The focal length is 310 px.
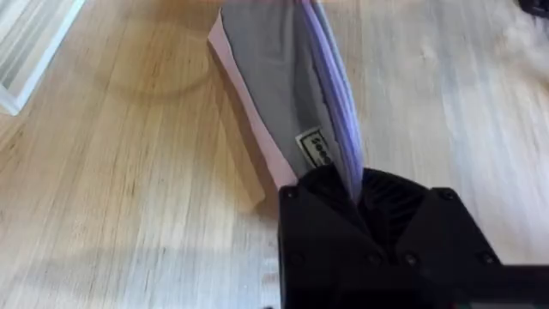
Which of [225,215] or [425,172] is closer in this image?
[225,215]

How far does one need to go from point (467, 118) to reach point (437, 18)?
136 mm

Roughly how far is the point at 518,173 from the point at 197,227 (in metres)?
0.325

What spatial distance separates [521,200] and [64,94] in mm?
423

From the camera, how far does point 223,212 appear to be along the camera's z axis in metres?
0.237

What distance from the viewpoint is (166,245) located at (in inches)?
8.66

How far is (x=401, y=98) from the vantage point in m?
0.322

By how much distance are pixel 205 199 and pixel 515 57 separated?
0.416 metres

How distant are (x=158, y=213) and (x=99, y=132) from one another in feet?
0.253

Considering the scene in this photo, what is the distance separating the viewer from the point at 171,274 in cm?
21.4

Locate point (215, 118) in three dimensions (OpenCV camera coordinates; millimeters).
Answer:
(-48, -34, 264)

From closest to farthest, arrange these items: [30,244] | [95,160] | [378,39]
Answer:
1. [30,244]
2. [95,160]
3. [378,39]

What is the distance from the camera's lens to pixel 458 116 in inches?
13.06

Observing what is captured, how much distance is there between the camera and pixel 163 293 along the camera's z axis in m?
0.209

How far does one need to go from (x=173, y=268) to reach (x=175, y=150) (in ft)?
0.287

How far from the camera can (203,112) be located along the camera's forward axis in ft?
0.863

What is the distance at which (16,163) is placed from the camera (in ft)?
0.707

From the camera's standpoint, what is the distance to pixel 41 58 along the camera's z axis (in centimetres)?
23.8

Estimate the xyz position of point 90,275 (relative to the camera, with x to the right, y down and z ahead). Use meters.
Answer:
(-0.118, 0.076, 0.203)

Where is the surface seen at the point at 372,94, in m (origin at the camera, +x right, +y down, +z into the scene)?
(0.101, -0.063, 0.315)

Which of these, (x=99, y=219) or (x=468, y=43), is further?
(x=468, y=43)

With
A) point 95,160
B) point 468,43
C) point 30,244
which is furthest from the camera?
point 468,43

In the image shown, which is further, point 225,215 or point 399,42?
point 399,42
